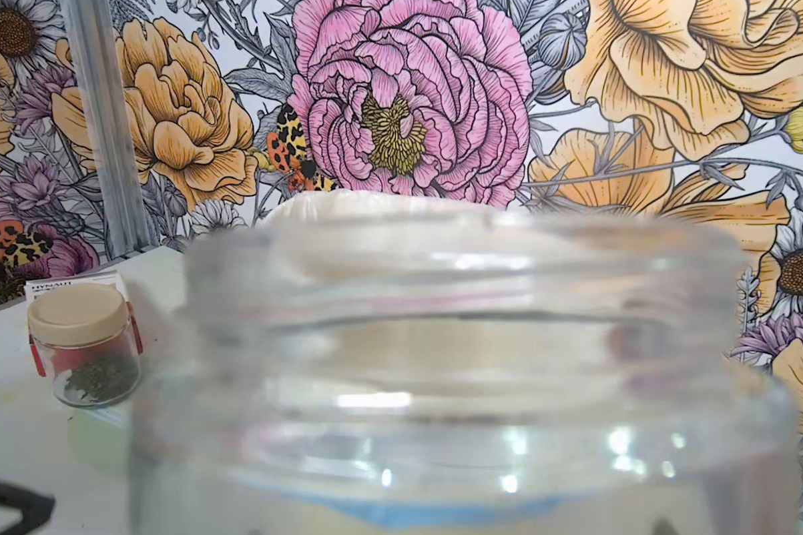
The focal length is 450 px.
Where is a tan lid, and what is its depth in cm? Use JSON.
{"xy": [79, 313], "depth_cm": 46.6}
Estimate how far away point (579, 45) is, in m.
0.476
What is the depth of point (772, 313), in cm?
52.6
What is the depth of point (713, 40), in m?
0.440
